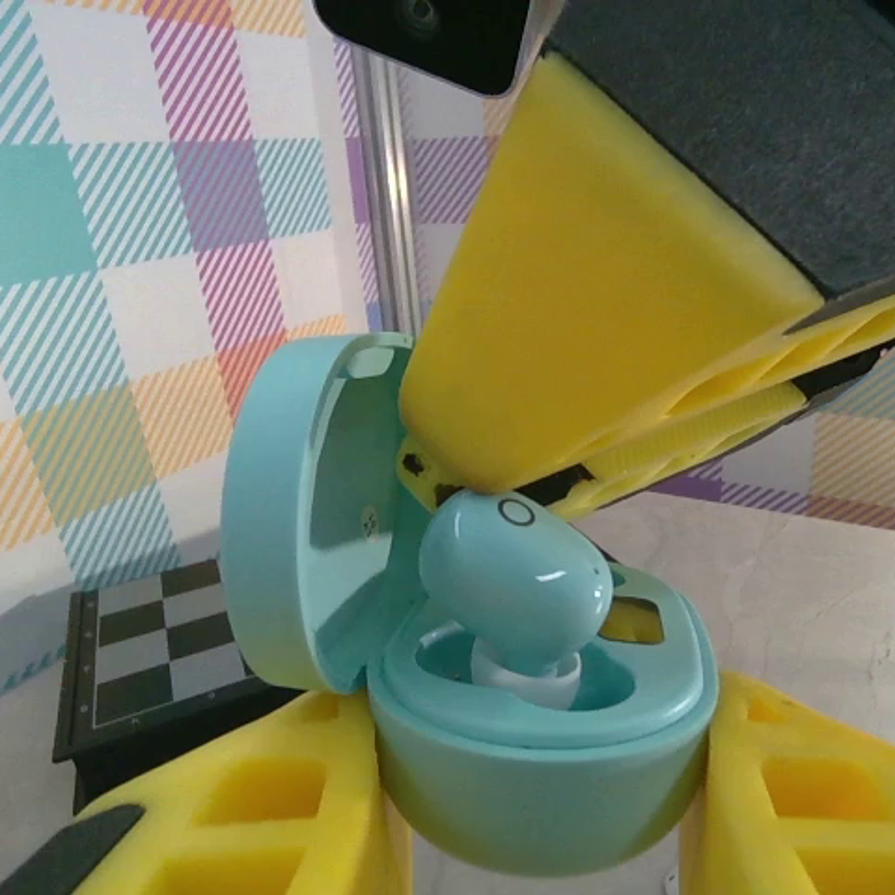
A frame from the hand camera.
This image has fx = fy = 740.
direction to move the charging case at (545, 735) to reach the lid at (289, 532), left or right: left
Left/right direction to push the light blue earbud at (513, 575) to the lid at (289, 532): left.
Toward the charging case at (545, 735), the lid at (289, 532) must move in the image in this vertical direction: down.
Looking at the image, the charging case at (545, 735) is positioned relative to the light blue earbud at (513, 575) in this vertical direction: down.
